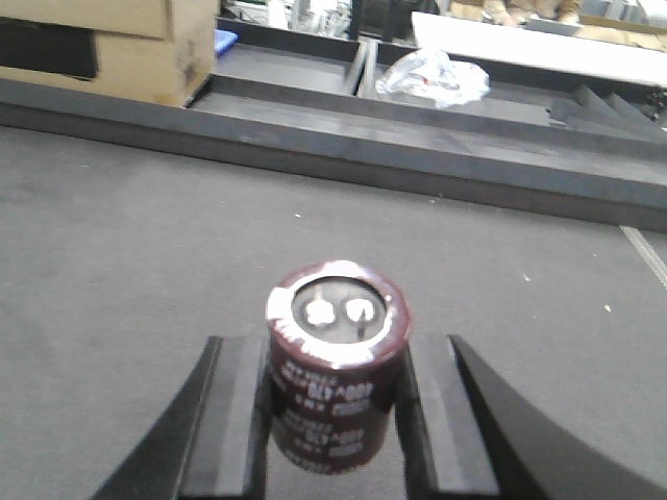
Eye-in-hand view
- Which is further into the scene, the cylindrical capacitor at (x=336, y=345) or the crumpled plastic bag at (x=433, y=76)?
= crumpled plastic bag
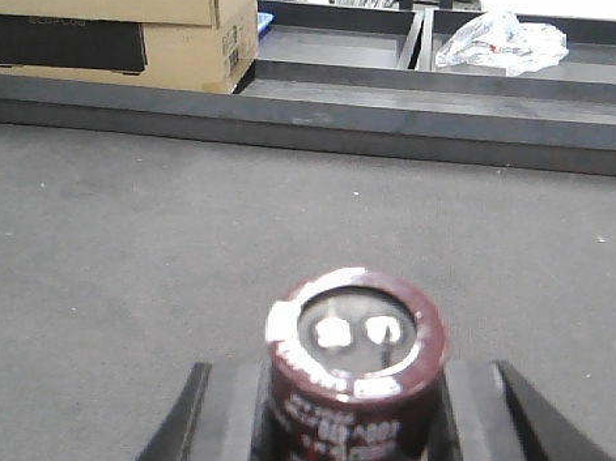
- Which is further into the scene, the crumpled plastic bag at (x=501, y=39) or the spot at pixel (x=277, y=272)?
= crumpled plastic bag at (x=501, y=39)
